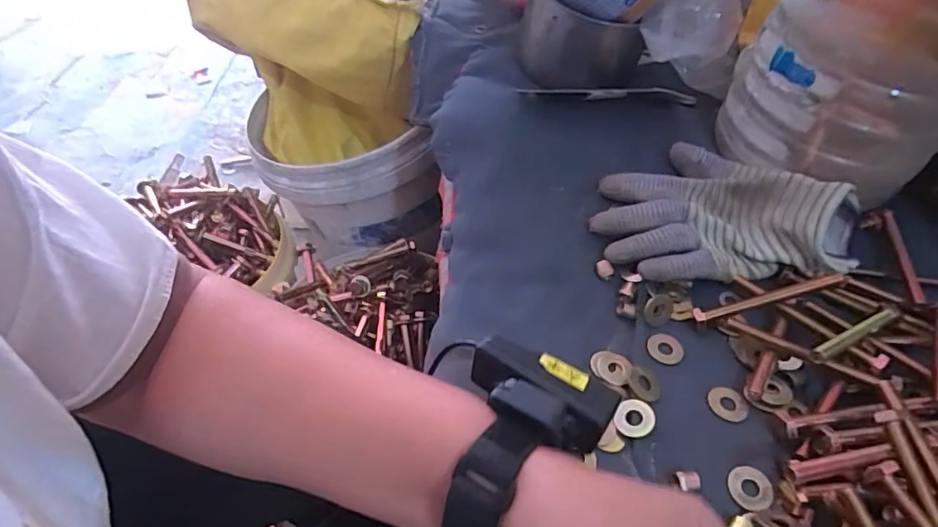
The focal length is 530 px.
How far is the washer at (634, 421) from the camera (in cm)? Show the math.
Edges: (612, 420), (655, 420)
True size: about 2.7 cm
Size in pixels = 655 - 612 = 43 px
Distance = focal length * true size / size in pixels = 530 * 2.7 / 43 = 33.3 cm
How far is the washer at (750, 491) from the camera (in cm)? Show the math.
Edges: (727, 488), (773, 488)
True size: about 2.7 cm
Size in pixels = 773 - 727 = 46 px
Distance = focal length * true size / size in pixels = 530 * 2.7 / 46 = 31.1 cm
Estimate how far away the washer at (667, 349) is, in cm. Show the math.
Edges: (646, 349), (683, 349)
True size: about 2.6 cm
Size in pixels = 683 - 646 = 37 px
Distance = focal length * true size / size in pixels = 530 * 2.6 / 37 = 37.2 cm
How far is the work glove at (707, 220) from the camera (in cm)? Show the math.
Edges: (589, 220), (857, 220)
True size: about 21.5 cm
Size in pixels = 857 - 589 = 268 px
Distance = focal length * true size / size in pixels = 530 * 21.5 / 268 = 42.5 cm
